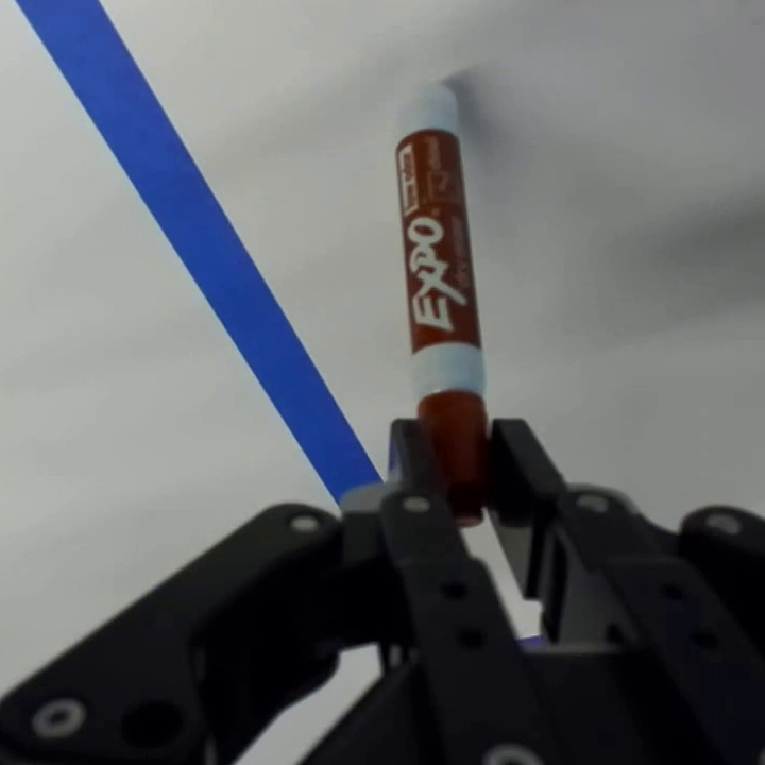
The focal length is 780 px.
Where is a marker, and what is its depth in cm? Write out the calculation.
Position in the image: (439, 269)
Endpoints: (408, 308), (476, 303)
Apparent span = √((476 - 408)² + (308 - 303)²) = 68 px
Real span ≈ 1.6 cm
Depth = focal length × real span / apparent span = 780 × 1.6 / 68 = 18.4 cm
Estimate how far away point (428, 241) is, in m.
0.190
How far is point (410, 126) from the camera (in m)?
0.209
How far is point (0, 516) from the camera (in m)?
0.363
